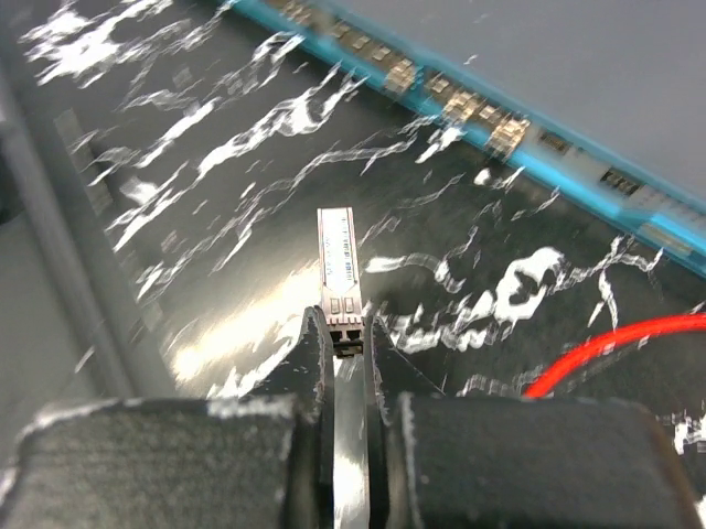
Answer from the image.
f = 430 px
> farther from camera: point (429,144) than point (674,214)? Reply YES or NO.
YES.
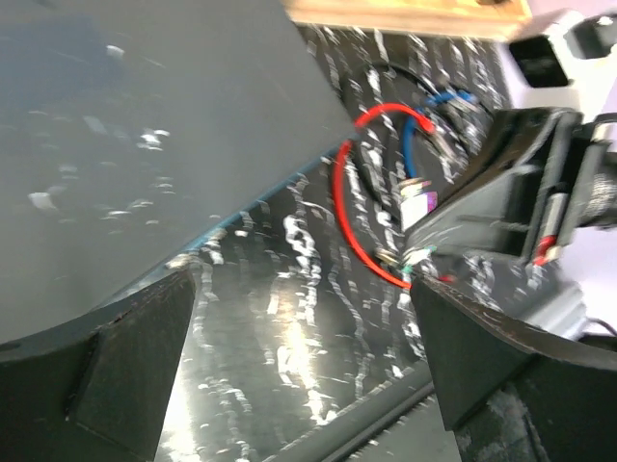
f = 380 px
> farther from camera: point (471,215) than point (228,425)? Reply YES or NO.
NO.
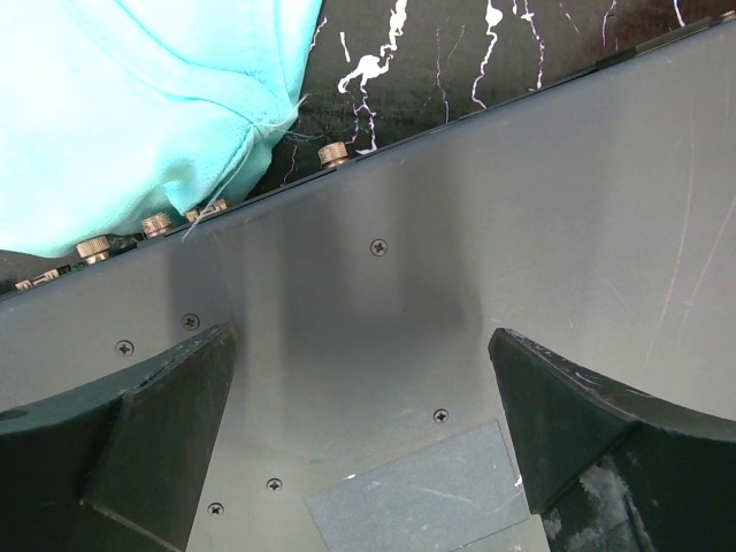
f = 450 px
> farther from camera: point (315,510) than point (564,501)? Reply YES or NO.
YES.
